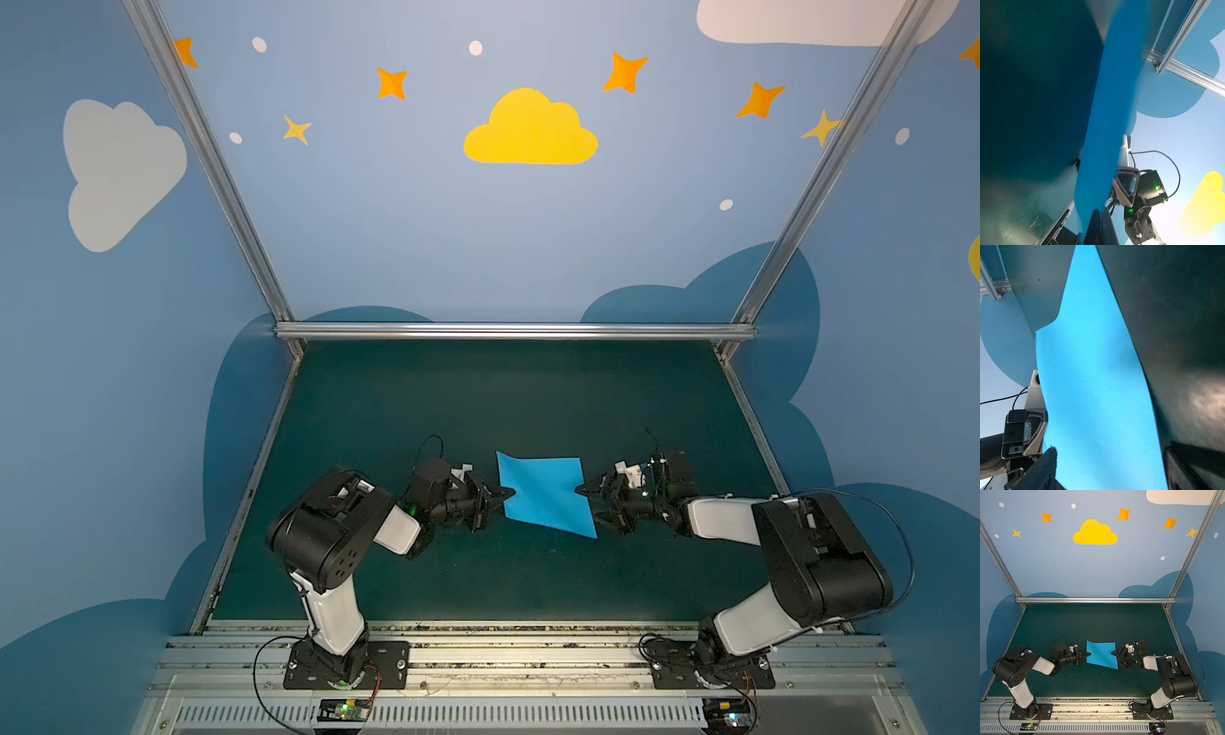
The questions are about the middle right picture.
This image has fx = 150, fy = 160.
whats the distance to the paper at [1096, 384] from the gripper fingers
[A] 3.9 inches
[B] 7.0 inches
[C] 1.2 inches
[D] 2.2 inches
D

